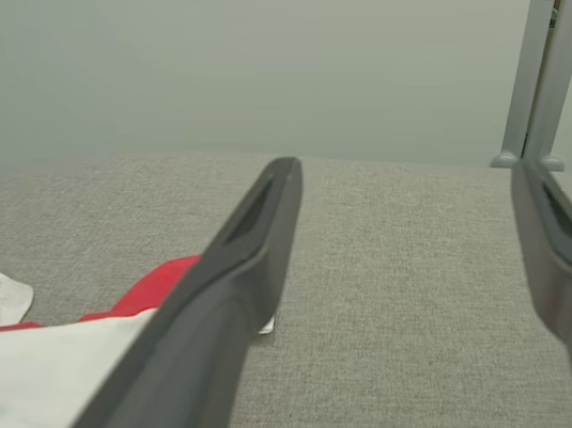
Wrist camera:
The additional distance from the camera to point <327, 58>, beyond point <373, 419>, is 17.9 in.
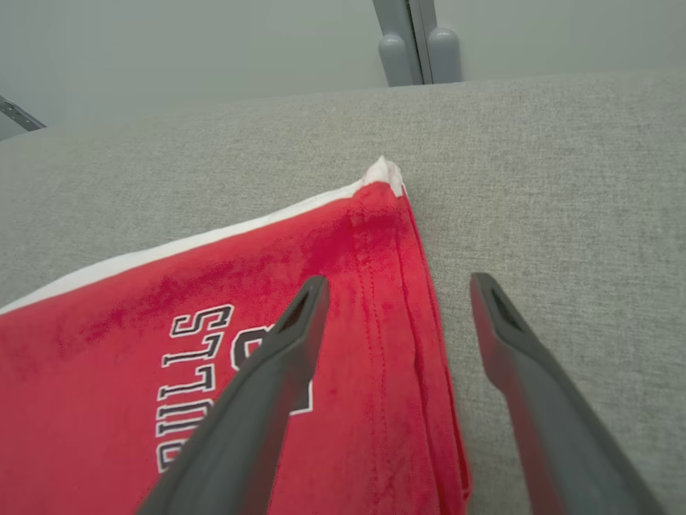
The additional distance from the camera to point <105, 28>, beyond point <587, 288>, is 19.2 in.
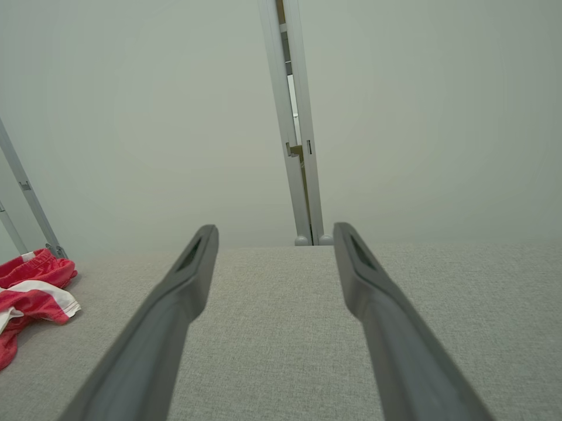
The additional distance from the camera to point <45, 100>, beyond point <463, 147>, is 8.3 in.
